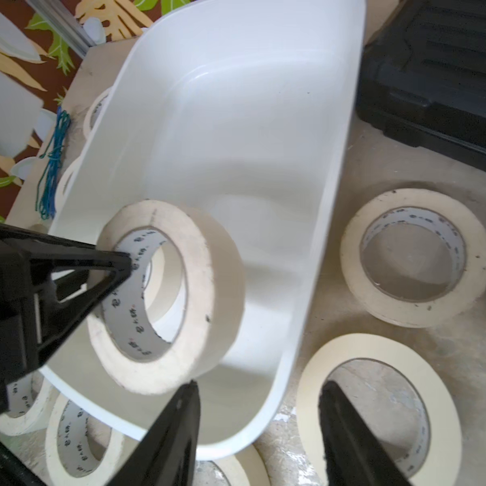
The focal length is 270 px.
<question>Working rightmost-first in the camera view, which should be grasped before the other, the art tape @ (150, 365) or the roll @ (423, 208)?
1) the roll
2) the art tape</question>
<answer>1</answer>
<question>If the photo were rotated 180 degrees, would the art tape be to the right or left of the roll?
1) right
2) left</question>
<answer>1</answer>
